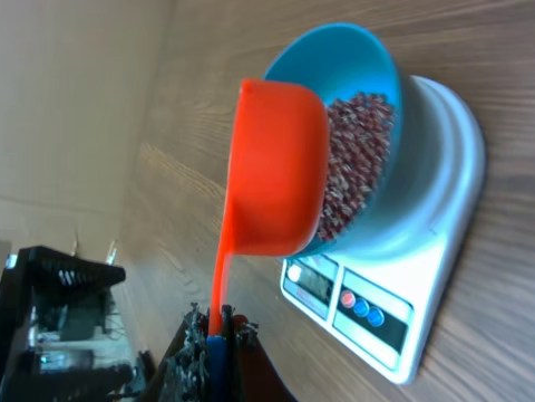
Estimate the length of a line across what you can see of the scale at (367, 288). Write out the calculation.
Physical span: about 19.5 cm
Edges: (336, 338), (478, 127)
Span in the image = sqrt((478 - 336)^2 + (338 - 127)^2) = 254 px
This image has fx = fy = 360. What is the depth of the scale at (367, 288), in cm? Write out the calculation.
Distance = focal length * physical span / span in the image = 360 * 19.5 / 254 = 27.6 cm
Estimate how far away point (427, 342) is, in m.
0.257
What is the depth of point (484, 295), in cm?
23.2
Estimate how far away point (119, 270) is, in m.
0.323
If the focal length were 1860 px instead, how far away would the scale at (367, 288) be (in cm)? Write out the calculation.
Distance = focal length * physical span / span in the image = 1860 * 19.5 / 254 = 142.8 cm
